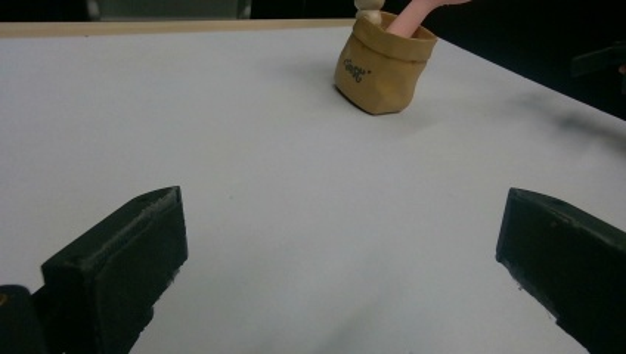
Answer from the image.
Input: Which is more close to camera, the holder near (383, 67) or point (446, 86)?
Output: holder near (383, 67)
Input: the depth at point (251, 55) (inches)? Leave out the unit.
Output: 14.2
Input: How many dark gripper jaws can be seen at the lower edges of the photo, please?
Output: There are two dark gripper jaws.
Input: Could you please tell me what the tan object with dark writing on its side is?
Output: It looks like a small tan container shaped like a sack, with things standing in it.
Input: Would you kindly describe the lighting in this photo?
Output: Rather dim, with soft shadows
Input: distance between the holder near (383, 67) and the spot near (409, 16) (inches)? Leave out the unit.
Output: 2.3
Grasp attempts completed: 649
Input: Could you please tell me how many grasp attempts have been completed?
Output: 649 grasp attempts
